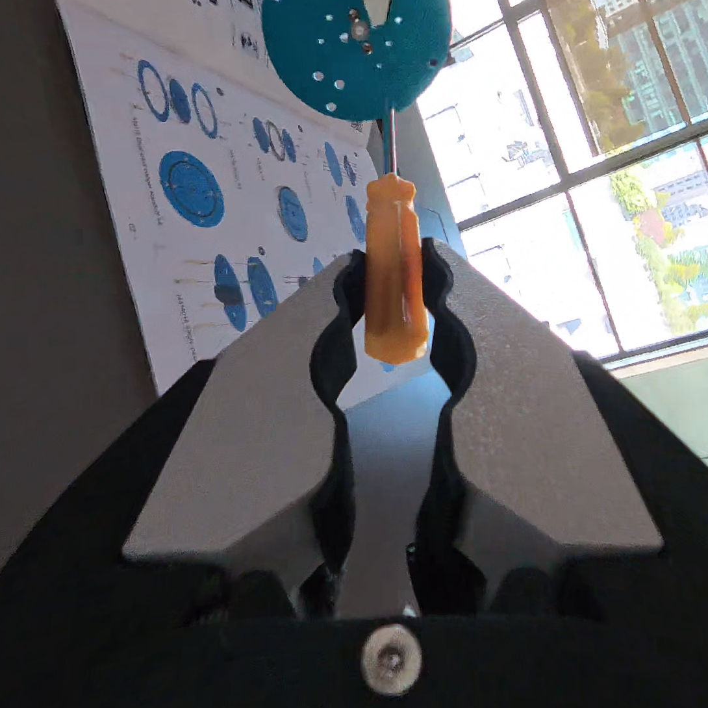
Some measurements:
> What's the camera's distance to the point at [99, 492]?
7.7 cm
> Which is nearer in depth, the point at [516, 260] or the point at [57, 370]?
the point at [57, 370]
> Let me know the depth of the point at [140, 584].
6.7 cm
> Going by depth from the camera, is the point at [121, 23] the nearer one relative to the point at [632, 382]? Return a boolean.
true
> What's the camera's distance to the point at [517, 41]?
325.9 cm
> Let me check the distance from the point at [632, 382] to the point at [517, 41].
237.5 cm
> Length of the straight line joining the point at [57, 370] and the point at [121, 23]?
17.2 cm
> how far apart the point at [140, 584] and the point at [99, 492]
1.6 cm
